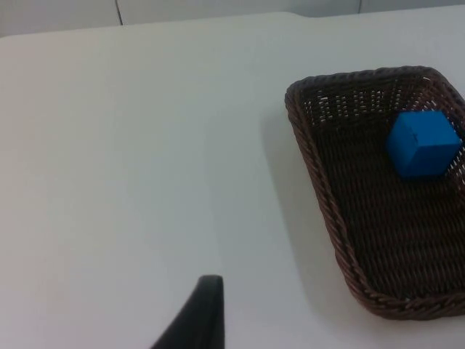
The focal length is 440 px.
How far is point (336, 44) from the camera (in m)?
0.680
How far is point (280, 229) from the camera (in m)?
0.467
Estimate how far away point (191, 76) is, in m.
0.636
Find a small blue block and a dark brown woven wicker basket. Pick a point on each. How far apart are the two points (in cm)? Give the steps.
Small blue block: pixel (423, 143), depth ≈ 45.5 cm
Dark brown woven wicker basket: pixel (396, 230), depth ≈ 45.4 cm
Difference across the image ≈ 9.3 cm
Depth difference = 45.5 - 45.4 = 0.1 cm
Total distance = √(difference across the image² + depth difference²) = √(9.3² + 0.1²) = 9.3 cm
